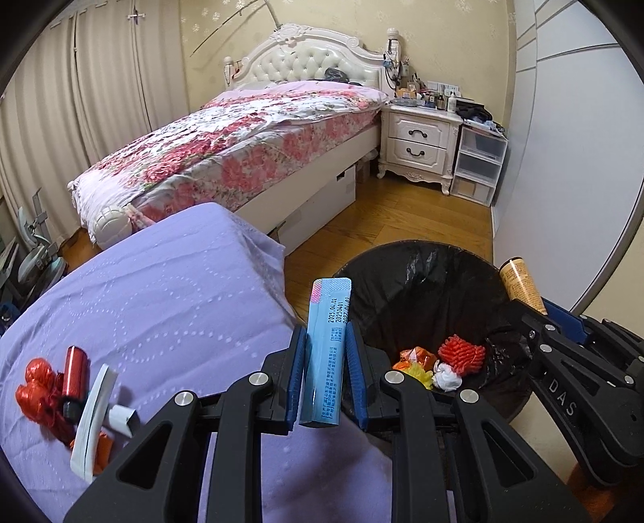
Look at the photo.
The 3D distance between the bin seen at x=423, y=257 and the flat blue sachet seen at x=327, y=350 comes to 10.6 in.
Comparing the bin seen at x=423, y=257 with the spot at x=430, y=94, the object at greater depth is the spot at x=430, y=94.
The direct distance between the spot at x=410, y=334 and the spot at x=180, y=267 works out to 12.1 in.
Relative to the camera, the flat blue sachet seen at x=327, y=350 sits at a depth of 4.3 in.
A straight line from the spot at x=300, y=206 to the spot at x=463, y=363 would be 37.4 in long.
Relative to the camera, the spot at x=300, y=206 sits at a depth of 42.6 in.
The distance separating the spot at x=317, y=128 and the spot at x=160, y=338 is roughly 39.2 in.
